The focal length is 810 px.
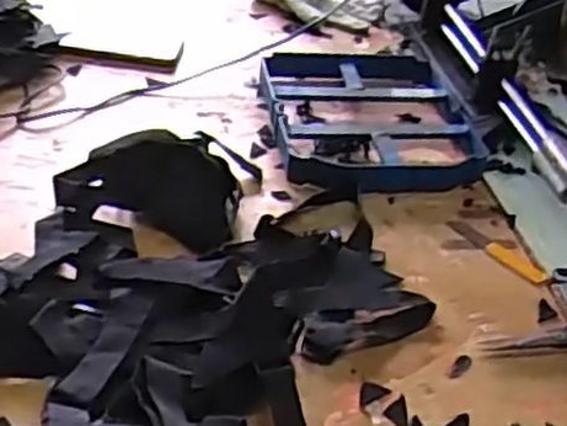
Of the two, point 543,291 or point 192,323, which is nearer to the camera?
point 192,323

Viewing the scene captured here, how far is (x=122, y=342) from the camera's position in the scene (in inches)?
23.75

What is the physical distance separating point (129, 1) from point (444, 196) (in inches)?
20.61

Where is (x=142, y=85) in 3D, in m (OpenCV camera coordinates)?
(-0.166, -0.149, 0.961)

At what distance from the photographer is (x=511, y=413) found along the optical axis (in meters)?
0.616

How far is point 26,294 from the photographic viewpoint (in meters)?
0.647

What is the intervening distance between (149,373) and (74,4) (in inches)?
25.09

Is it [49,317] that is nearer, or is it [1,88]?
[49,317]

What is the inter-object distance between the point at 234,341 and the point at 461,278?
9.43 inches

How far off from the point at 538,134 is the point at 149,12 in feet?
1.756

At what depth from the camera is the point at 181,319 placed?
24.75 inches

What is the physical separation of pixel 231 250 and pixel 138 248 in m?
0.083

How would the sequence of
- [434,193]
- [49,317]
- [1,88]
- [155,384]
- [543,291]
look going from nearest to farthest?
[155,384]
[49,317]
[543,291]
[434,193]
[1,88]

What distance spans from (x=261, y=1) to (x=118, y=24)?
217 mm

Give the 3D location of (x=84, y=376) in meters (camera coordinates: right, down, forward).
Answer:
(-0.140, 0.115, 0.578)

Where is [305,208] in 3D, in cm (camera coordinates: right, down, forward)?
(2.1, -0.4, 78.4)

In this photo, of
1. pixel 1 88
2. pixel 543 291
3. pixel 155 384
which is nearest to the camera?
pixel 155 384

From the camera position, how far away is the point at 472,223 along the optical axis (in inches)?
31.05

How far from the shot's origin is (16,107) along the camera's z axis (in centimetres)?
89.1

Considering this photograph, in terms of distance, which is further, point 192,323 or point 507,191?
point 507,191

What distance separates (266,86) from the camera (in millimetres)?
929

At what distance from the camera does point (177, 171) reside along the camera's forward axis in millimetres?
749

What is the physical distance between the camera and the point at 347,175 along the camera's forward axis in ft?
2.621
